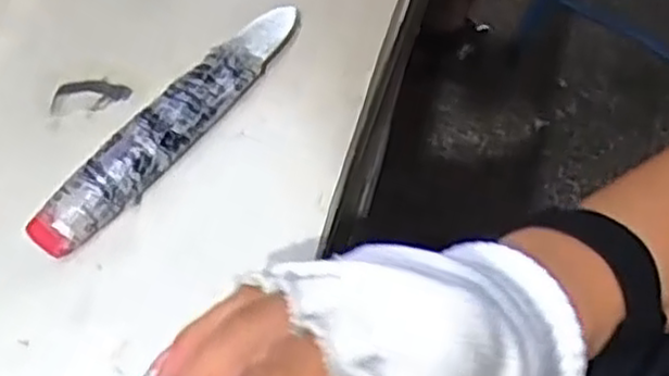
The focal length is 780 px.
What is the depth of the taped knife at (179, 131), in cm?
37.9
